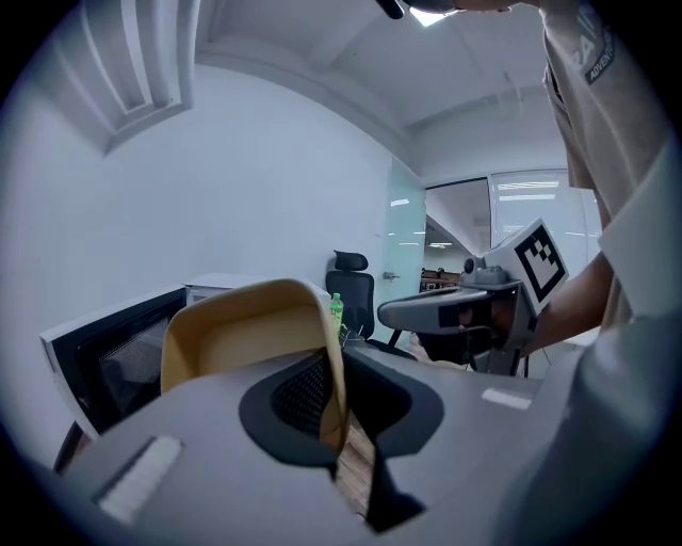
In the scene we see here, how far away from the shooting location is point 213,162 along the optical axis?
71.5cm

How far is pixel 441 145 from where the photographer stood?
5.950ft

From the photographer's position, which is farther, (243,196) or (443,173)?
(443,173)

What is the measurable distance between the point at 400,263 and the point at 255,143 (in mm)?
1827

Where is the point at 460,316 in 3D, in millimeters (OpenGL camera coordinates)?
(108, -40, -122)

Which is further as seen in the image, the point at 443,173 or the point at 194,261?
the point at 443,173

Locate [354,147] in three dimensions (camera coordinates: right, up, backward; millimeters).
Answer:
(137, 1214, -1345)

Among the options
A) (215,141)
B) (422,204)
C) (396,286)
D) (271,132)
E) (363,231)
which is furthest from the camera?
(422,204)

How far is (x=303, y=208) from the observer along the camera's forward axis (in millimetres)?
1123

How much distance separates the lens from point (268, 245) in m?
1.00

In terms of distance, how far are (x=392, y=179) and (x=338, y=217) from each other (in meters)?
0.99

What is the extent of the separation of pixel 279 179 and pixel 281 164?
118mm

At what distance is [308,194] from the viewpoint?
1136mm

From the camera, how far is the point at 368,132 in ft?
5.22

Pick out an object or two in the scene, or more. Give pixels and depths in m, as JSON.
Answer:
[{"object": "container", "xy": [244, 333], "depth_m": 0.135}]

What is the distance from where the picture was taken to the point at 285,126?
934 mm

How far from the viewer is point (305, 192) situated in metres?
1.12

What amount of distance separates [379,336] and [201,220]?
189.5cm
